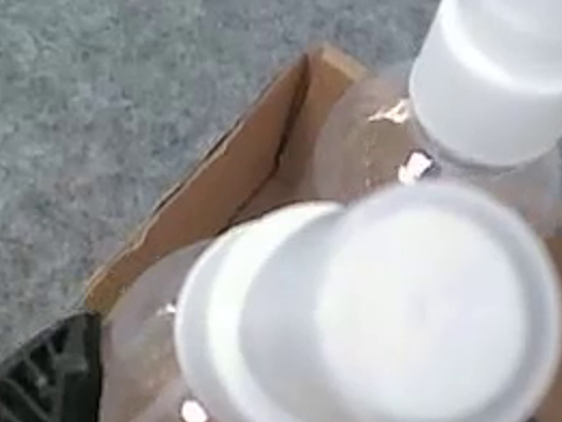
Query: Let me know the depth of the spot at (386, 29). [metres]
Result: 0.373m from the camera.
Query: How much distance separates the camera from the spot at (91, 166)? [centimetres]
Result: That's 31.7cm.
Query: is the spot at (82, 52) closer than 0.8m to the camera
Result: yes
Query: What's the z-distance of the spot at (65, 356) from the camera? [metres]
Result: 0.121m from the camera.
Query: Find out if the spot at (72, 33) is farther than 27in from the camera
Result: no
